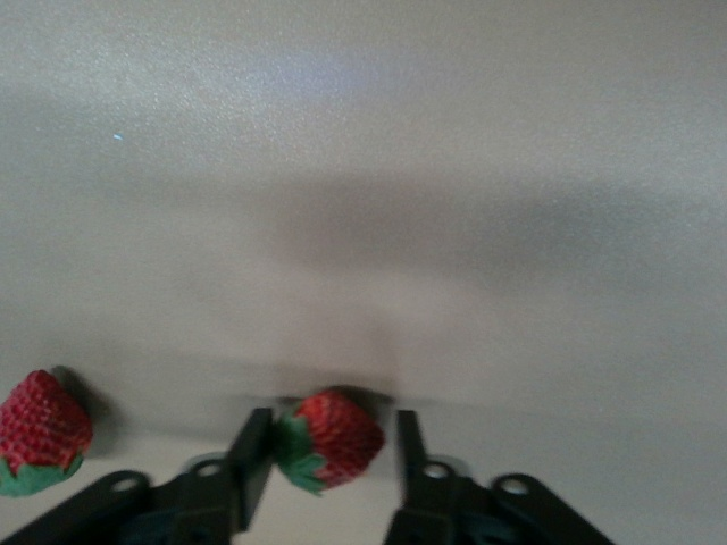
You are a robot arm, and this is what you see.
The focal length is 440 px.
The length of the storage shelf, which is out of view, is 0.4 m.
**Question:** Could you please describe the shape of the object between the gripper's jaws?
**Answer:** Roughly conical, with a rounded tip

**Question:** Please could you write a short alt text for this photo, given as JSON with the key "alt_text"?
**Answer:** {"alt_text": "Two red strawberries with green leaves on a pale, plain surface, one of them between the black jaws of a gripper."}

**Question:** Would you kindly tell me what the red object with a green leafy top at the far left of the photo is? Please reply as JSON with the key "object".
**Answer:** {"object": "strawberry"}

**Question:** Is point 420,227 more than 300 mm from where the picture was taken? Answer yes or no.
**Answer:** no

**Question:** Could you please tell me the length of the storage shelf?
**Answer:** The storage shelf is 0.4 m long.

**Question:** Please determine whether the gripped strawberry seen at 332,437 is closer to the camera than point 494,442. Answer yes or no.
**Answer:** yes

